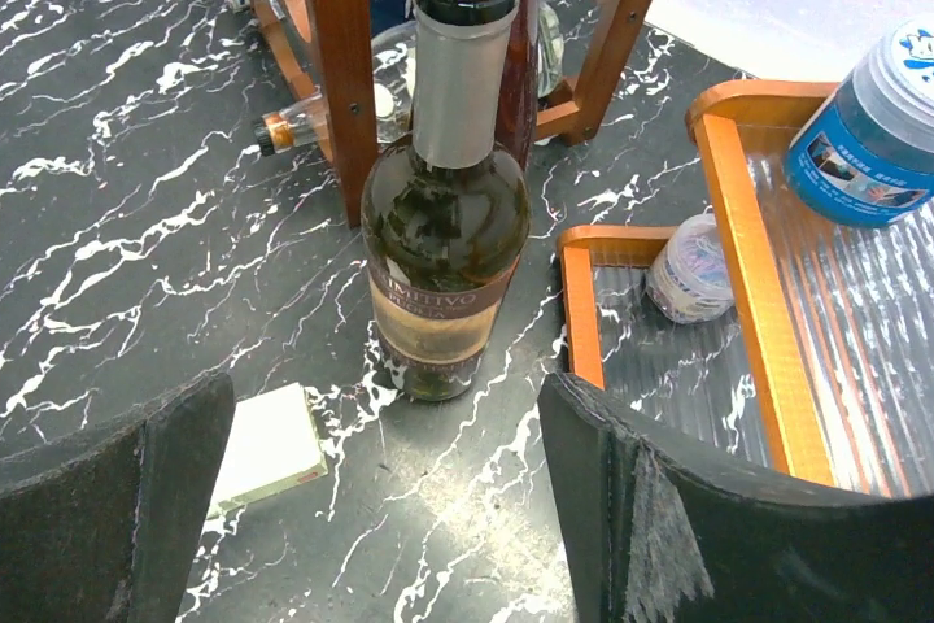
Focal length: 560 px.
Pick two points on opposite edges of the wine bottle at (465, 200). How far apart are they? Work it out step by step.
Real size ~ 6.9 cm
Endpoints: (362, 200), (528, 200)
Size in pixels = 528 - 362 = 166 px
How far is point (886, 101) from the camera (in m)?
0.23
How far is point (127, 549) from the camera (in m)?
0.09
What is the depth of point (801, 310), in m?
0.26
